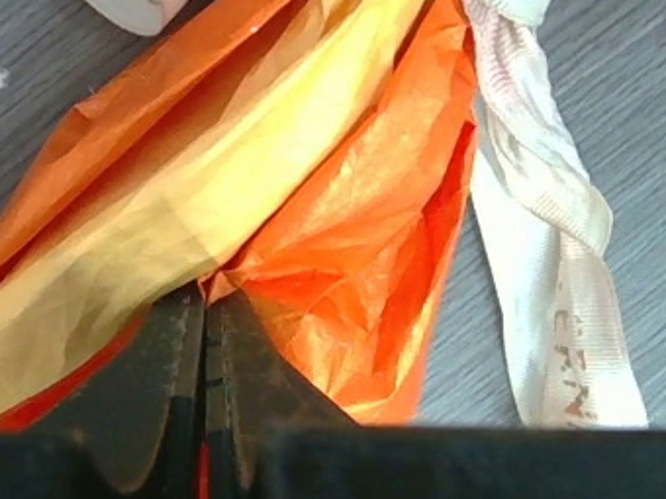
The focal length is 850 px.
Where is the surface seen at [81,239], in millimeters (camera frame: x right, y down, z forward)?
(-37, -1, 119)

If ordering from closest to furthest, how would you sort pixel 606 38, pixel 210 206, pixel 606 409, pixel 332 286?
pixel 210 206 → pixel 332 286 → pixel 606 38 → pixel 606 409

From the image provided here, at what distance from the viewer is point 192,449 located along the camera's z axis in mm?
83

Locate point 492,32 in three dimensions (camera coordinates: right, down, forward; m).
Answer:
(0.023, -0.032, 0.128)

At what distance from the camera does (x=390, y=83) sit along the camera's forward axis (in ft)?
0.424

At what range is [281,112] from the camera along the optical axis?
0.122 meters

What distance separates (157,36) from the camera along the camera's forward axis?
0.159 m

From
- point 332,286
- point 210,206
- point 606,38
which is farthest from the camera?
point 606,38

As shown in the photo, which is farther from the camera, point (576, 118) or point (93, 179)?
point (576, 118)

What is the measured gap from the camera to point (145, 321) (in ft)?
0.395

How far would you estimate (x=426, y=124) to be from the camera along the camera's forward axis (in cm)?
13.3

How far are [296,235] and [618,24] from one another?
106 mm

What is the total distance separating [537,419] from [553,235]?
5.0cm

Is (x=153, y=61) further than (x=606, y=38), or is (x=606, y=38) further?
(x=606, y=38)

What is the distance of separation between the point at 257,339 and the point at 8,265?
0.046 meters

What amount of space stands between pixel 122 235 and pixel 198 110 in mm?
23

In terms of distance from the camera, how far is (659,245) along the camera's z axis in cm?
22.6

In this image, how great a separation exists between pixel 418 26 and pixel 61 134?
0.060 m

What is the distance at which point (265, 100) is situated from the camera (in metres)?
0.120

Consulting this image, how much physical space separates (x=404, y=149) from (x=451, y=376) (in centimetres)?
9.6

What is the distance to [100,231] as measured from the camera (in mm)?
119

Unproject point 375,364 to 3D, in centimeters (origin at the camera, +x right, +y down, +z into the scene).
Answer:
(0.7, 2.1, 16.0)
